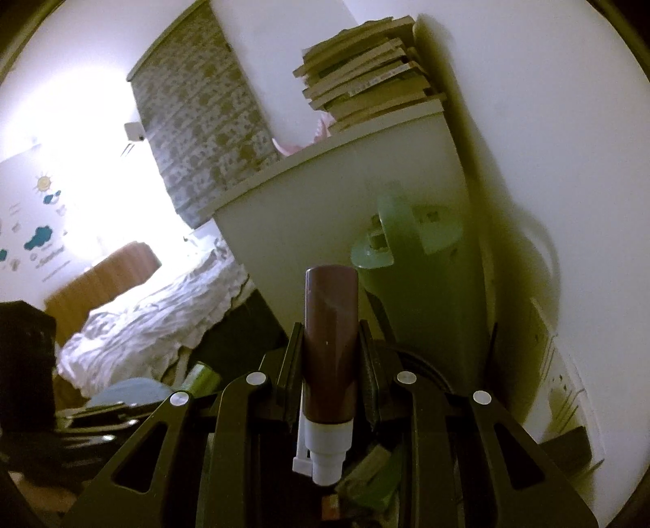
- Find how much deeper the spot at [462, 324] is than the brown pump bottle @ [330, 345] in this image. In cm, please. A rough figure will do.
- 23 cm
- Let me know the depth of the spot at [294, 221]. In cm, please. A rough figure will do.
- 53 cm
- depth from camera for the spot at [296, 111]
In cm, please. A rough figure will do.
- 144 cm
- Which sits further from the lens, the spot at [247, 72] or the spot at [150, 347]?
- the spot at [247, 72]
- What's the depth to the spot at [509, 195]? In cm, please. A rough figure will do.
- 29 cm
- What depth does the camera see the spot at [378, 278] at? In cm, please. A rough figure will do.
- 31 cm
